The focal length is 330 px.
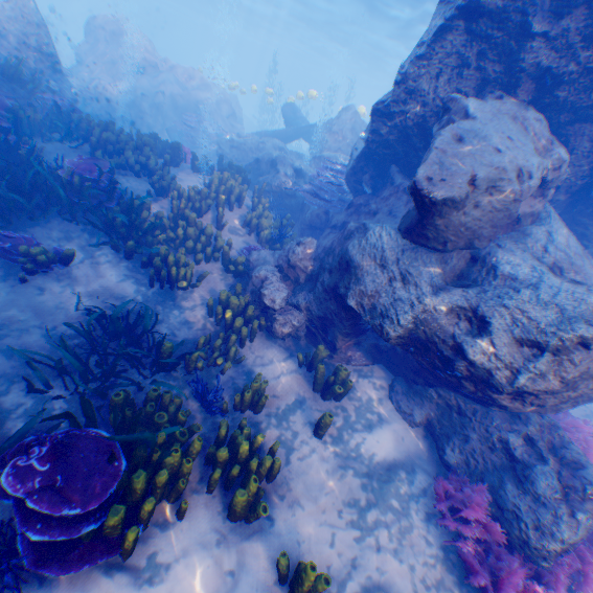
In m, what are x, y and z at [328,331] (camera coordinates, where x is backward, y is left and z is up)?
(-6.66, -0.64, -0.70)

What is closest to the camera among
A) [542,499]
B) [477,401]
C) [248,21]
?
[542,499]

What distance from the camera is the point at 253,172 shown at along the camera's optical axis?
12.8 m

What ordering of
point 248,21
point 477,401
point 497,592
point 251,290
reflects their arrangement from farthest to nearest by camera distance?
point 248,21 → point 251,290 → point 477,401 → point 497,592

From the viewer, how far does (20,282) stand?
5672 millimetres

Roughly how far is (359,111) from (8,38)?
17.9m

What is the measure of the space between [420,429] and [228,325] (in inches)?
162

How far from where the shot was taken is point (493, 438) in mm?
5413

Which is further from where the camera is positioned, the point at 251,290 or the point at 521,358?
the point at 251,290

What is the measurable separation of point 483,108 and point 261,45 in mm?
80886

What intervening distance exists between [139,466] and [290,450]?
2.24 meters

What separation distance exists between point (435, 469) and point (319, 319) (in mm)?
3286

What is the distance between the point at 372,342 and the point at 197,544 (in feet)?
15.4

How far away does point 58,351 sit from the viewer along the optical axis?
516cm

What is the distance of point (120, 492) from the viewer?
3485 millimetres

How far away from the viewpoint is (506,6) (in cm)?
557

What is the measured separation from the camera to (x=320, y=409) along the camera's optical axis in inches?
234

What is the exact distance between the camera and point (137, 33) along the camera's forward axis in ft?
68.7

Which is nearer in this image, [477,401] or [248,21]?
[477,401]

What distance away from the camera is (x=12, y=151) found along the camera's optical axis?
277 inches

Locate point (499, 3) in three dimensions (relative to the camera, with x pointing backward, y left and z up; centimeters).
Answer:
(-559, -323, 465)

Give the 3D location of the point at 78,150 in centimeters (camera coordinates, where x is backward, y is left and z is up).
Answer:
(-913, 595, 398)
